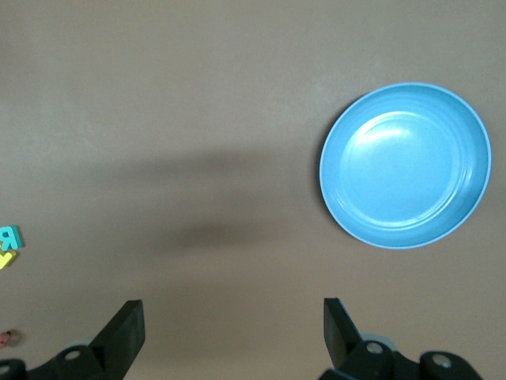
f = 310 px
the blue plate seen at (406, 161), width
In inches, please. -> 7.6 inches
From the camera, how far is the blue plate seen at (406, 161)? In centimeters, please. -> 37.5 centimeters
